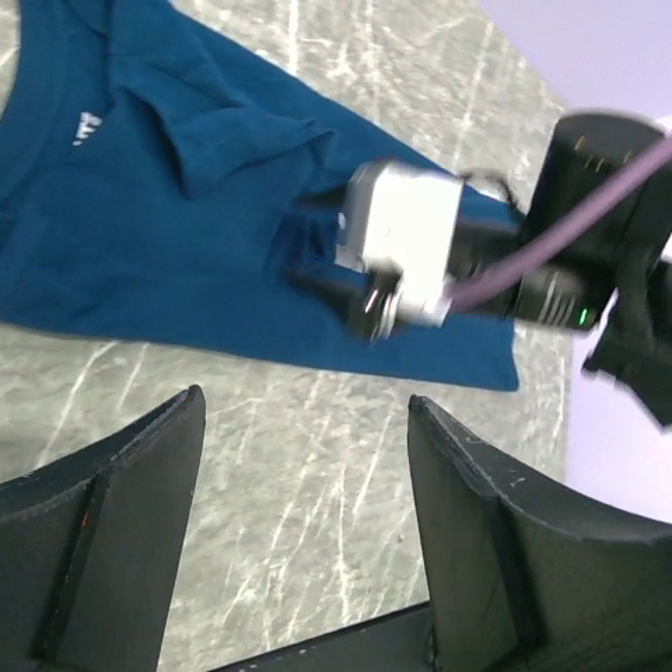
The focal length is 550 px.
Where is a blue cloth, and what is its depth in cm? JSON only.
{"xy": [122, 209], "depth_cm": 34.2}
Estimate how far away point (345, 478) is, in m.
0.502
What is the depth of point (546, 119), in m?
0.813
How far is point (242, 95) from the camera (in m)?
0.402
